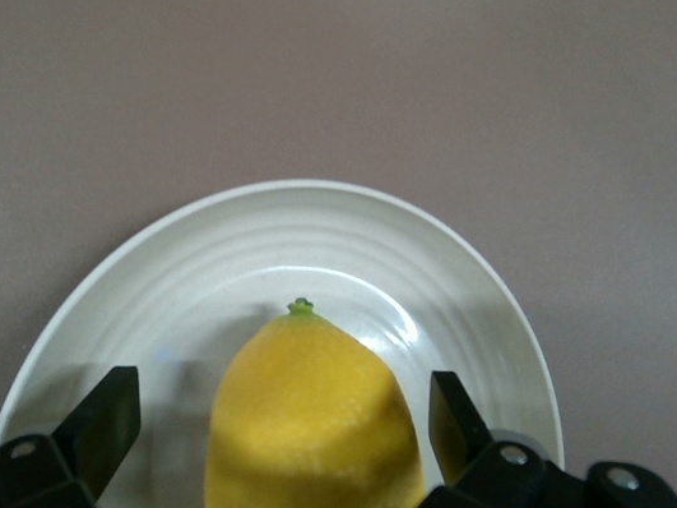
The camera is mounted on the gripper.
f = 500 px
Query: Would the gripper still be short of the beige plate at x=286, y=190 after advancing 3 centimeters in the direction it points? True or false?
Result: False.
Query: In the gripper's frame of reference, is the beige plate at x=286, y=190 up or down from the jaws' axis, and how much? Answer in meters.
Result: 0.067 up
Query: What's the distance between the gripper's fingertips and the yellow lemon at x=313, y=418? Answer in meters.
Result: 0.042
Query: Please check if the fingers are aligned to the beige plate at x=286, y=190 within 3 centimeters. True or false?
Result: False.
